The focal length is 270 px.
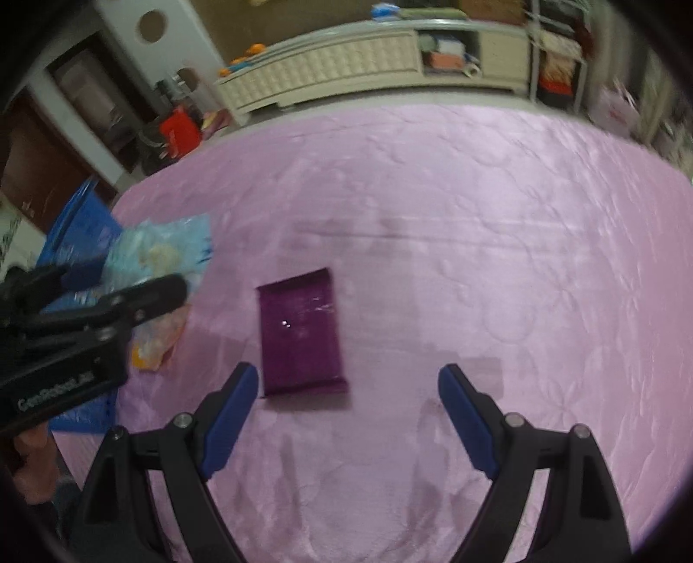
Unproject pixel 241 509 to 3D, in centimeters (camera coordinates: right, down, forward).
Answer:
(-7.4, 15.0, 12.8)

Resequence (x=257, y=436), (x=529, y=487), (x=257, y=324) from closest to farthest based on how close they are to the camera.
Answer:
(x=529, y=487) < (x=257, y=436) < (x=257, y=324)

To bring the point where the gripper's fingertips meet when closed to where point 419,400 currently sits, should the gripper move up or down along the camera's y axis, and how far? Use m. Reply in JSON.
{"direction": "down", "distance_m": 0.024}

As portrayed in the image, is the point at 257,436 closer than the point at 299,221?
Yes

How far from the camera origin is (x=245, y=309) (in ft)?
0.635

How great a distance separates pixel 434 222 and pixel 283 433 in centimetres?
17.8

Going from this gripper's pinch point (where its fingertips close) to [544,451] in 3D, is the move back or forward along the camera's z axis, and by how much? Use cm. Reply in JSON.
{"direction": "back", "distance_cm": 7.5}

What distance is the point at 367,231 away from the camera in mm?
195

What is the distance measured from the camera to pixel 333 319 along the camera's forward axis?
0.165m

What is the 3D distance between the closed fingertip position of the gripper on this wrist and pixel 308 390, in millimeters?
39

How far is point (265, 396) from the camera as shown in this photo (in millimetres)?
158

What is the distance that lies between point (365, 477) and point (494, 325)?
0.385ft

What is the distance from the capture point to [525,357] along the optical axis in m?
0.129

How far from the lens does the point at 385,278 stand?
0.572 feet

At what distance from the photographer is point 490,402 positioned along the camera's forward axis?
80 mm

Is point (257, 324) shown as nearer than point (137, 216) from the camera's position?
Yes

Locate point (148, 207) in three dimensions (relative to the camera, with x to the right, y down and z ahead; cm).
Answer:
(-34.4, -14.9, 34.3)

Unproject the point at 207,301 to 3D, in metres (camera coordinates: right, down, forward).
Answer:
(-0.122, 0.007, 0.208)

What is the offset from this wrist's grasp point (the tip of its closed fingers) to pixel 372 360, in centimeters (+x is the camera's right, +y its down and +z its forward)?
(1.3, 0.3, 2.5)

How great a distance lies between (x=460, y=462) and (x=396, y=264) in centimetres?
13.2

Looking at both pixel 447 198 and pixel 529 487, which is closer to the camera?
pixel 529 487

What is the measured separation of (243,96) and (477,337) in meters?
1.723

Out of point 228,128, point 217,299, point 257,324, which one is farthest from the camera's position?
point 228,128

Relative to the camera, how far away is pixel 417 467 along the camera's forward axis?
0.120 m

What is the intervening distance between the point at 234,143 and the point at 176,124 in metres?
1.656

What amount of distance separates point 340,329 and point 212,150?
1.263ft

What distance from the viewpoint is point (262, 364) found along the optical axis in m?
0.166
